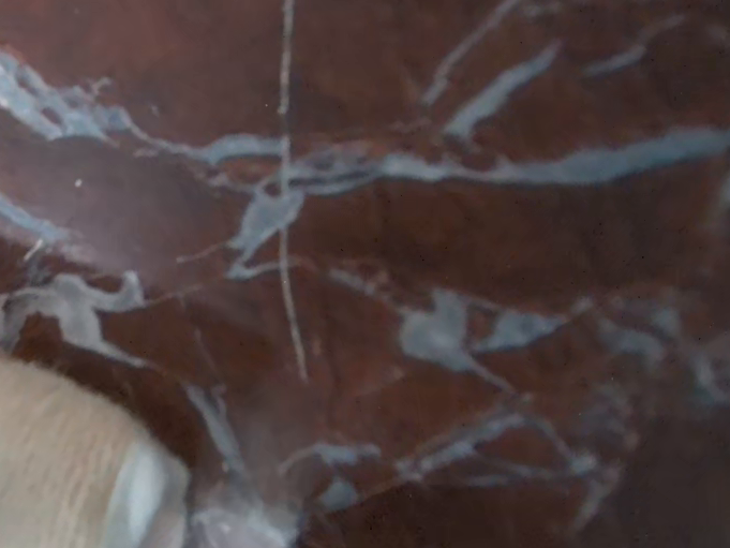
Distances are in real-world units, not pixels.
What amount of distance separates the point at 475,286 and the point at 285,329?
2.2 centimetres

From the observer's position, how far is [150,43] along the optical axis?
0.087 metres

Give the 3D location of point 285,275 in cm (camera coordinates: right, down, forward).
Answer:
(-1.0, 0.0, 9.5)

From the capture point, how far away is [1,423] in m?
0.091

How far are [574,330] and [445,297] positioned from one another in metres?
0.013

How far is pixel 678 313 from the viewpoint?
0.305ft

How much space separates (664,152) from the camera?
0.088 m

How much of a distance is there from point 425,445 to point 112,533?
41 millimetres

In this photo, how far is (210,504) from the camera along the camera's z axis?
0.106 meters

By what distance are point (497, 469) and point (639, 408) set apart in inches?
0.63

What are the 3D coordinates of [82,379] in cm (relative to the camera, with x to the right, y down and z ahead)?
(-4.0, 1.5, 10.3)

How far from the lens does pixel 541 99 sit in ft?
0.285

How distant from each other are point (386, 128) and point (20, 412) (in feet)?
0.190

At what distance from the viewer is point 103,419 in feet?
0.313

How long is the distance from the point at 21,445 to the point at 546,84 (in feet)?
0.243

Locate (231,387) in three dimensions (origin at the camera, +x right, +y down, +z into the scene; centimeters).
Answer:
(-1.8, 1.5, 10.1)

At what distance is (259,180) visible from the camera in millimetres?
92

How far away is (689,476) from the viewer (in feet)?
0.322
